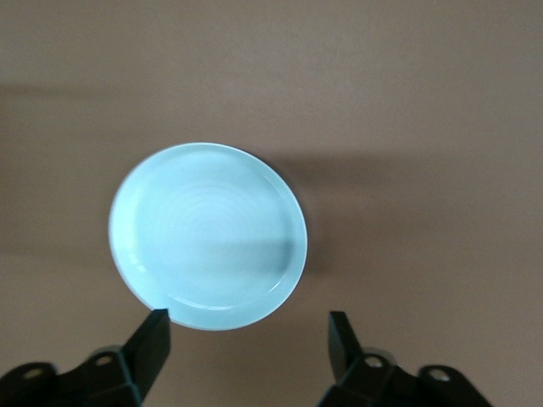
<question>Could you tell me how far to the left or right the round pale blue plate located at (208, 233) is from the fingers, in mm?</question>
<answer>left 51</answer>
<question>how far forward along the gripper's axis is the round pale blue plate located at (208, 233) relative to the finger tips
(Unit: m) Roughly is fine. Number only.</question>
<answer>0.16</answer>
